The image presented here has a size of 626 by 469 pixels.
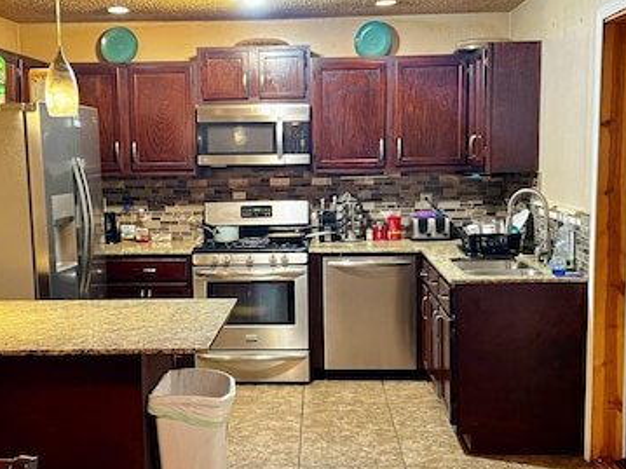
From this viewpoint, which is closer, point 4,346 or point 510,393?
point 4,346

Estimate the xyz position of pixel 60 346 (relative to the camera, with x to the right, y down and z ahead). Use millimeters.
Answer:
(-821, 362, 2357)

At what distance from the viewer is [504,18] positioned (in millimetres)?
5157

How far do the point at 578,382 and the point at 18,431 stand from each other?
2506 mm

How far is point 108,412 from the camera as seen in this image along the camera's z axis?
2583mm

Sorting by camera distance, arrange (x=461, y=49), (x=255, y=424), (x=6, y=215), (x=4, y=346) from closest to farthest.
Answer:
(x=4, y=346) → (x=6, y=215) → (x=255, y=424) → (x=461, y=49)

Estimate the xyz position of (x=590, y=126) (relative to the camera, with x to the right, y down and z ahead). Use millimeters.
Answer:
(1285, -503, 3538)

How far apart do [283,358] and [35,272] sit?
180cm

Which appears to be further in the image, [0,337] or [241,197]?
[241,197]

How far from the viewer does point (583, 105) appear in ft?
12.0

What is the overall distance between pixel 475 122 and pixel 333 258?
1.24m

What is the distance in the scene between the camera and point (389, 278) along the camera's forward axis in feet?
15.3

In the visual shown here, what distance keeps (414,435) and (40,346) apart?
2.19m

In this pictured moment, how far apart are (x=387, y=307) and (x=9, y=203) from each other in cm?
237

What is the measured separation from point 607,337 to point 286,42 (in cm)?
287

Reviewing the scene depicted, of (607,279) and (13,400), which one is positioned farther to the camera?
(607,279)

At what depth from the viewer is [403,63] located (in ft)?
15.9

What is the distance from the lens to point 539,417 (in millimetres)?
3618

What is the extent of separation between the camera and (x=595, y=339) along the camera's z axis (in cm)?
349

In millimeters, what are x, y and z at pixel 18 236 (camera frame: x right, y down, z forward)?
(-1394, 9, 3427)

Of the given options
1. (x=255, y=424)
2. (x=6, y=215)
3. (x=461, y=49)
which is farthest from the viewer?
(x=461, y=49)

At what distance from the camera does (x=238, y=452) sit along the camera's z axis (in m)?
3.66

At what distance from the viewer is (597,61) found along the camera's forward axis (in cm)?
335
